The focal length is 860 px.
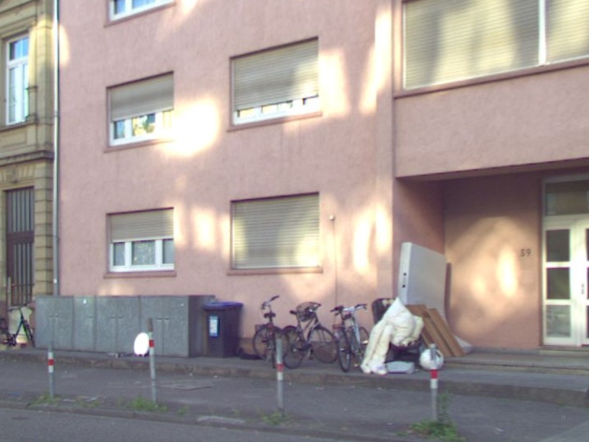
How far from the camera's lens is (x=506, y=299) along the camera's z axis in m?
15.7

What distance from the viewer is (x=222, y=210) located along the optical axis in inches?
693

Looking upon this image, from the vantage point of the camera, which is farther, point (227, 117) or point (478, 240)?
point (227, 117)

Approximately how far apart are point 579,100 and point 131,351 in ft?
31.6

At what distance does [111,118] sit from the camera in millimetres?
19886

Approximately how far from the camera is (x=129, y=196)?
19218mm

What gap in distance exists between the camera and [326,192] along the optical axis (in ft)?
53.3

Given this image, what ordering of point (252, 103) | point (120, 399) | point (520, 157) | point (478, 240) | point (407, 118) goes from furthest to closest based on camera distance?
point (252, 103) → point (478, 240) → point (407, 118) → point (520, 157) → point (120, 399)

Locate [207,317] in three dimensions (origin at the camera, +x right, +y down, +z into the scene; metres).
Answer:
(-1.76, 1.88, 17.14)

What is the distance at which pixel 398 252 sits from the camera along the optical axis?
49.1 feet

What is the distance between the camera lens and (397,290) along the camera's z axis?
586 inches

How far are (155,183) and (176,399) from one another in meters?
7.22

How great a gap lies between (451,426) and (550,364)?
4365 mm

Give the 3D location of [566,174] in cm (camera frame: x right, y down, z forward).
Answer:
(453, -74, 1532)

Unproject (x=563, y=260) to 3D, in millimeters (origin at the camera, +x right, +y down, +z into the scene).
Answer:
(4996, 761, 16985)

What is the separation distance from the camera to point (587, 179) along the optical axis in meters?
15.3

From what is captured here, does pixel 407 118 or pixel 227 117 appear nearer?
pixel 407 118

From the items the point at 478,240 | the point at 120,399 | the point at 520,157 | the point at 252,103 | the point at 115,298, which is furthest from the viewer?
the point at 115,298

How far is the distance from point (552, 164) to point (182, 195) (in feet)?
25.0

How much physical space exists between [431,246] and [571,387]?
15.0 ft

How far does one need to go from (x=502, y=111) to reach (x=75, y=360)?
9396mm

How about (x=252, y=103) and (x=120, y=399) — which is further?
(x=252, y=103)

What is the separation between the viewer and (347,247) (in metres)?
15.9
